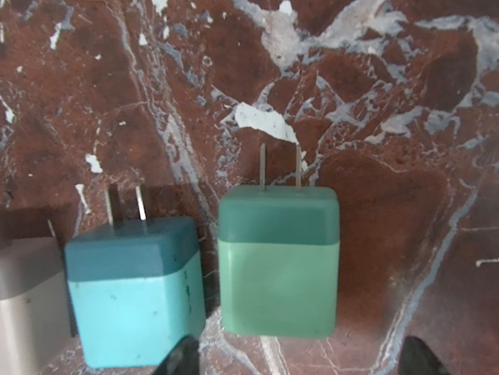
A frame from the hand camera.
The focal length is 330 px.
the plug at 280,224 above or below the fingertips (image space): Above.
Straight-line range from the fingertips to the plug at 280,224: 3.6cm.
